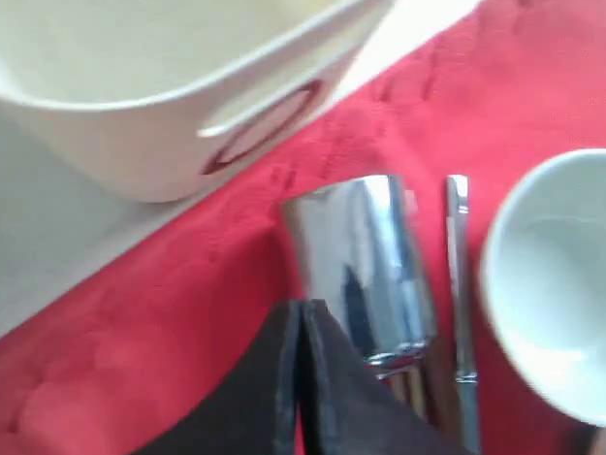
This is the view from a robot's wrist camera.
1. Along the viewing direction, how far away is the surface at [100, 282], in inches? Roughly is fine. Spell it out.
Nine inches.
2. How far away does the surface at [343, 195] sit from the point where this was shot, in inches? Roughly is fine. Spell it out.
Eight inches.
3. What distance is the surface at [442, 381] from the camera at, in inches? Roughly is fine. Spell it out.
Ten inches.
